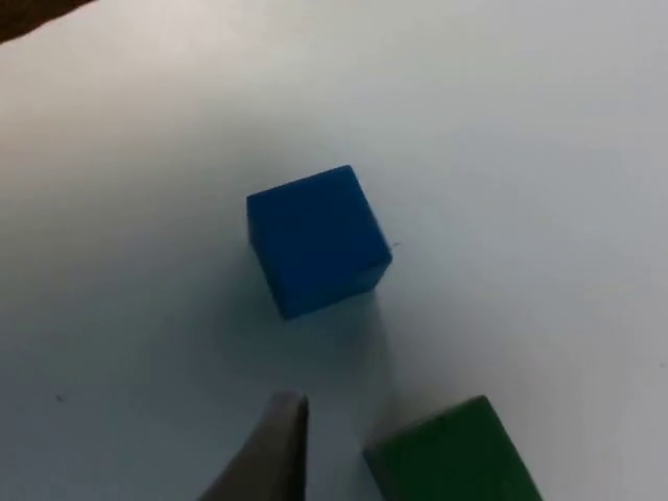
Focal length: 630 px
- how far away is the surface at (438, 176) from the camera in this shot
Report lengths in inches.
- The camera is 13.8 inches from the surface at (438, 176).
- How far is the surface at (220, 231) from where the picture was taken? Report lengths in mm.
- It's roughly 324 millimetres from the lens.
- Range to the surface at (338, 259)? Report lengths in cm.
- 27.1 centimetres or so.
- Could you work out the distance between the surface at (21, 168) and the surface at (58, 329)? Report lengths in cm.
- 8.6 centimetres
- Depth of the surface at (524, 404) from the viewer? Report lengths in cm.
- The surface at (524, 404) sits about 31.3 centimetres away.
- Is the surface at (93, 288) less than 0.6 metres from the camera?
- Yes.
